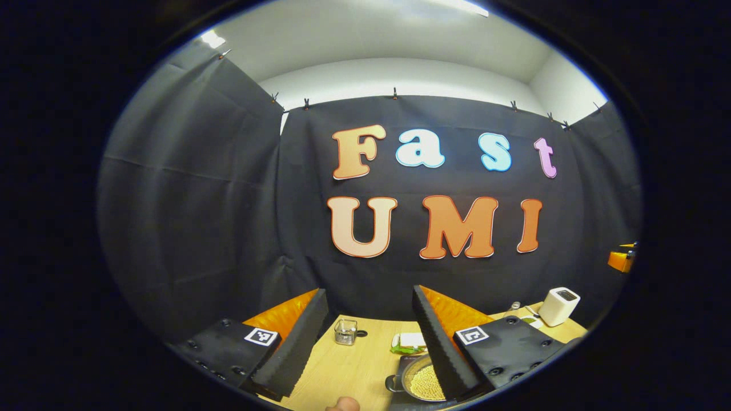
1. Estimate the distance between the camera and point (269, 162).
a. 86.0 centimetres b. 42.1 centimetres c. 175.6 centimetres
a
2. How far does point (392, 91) lie from the point of view of this shot?
a. 11.8 centimetres b. 24.1 centimetres c. 49.2 centimetres d. 100.5 centimetres
d
3. Point (440, 314) closer than point (297, 270)?
a. No b. Yes
b
4. How far does the camera sit from point (324, 147)?
a. 253.4 centimetres b. 157.4 centimetres c. 97.8 centimetres
c
5. Measure point (440, 314) to point (412, 120), straight line.
a. 232.4 centimetres b. 103.5 centimetres c. 155.1 centimetres
b
6. quick q: point (412, 120) farther from cam than point (260, 275)?
a. Yes b. No
a
